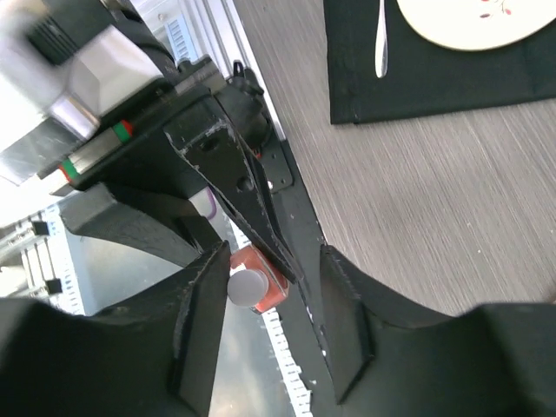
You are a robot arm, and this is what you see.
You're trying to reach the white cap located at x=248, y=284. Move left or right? To line up with the white cap located at x=248, y=284, the gripper must shift left.
